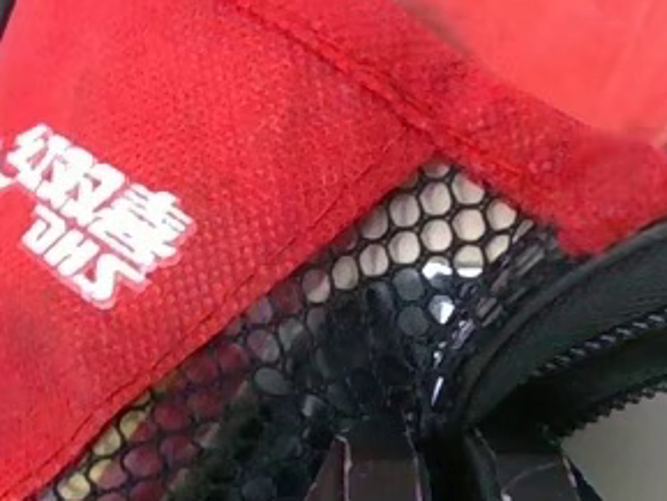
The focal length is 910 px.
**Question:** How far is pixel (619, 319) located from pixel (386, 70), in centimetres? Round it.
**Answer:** around 4 cm

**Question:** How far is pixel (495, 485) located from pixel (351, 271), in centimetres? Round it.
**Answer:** around 3 cm

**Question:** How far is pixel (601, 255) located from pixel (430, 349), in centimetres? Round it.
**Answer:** around 2 cm

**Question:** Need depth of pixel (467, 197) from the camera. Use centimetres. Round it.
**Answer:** around 9 cm

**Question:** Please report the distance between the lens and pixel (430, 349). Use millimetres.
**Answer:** around 91 mm

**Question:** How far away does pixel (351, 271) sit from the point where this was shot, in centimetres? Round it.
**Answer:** around 10 cm

